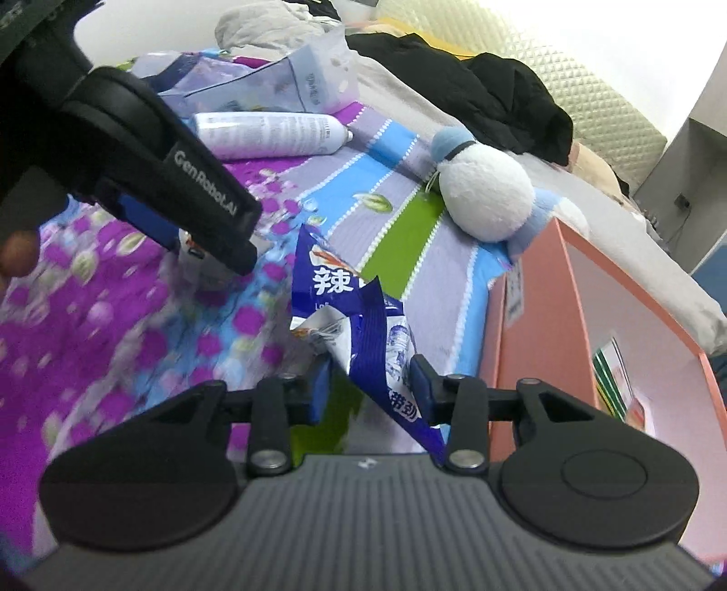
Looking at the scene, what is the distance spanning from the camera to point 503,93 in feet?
2.364

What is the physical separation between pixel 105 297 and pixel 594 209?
0.843 m

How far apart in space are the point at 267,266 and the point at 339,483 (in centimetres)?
24.6

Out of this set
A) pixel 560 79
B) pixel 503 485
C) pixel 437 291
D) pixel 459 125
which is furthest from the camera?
pixel 560 79

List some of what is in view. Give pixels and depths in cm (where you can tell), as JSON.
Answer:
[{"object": "grey packet", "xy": [200, 263]}, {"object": "open pink box", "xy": [605, 337]}, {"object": "blue snack bag", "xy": [359, 327], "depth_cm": 13.9}]

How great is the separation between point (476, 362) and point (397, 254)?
0.137 meters

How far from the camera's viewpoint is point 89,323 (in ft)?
0.553

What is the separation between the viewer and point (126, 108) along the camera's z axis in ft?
0.223

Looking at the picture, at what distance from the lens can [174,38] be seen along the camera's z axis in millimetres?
913

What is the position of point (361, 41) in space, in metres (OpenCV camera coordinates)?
(-0.019, -0.554, 0.639)

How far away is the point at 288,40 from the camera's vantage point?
605mm

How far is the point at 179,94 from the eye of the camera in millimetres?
329

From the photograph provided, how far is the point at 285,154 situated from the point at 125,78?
0.348m

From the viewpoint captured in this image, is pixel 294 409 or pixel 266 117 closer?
pixel 294 409

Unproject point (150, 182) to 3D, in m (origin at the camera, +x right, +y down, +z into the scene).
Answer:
(-0.067, -0.030, 0.084)

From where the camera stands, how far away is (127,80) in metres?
0.065

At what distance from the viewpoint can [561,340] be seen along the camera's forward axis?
185mm

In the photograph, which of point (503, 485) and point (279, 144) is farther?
point (279, 144)
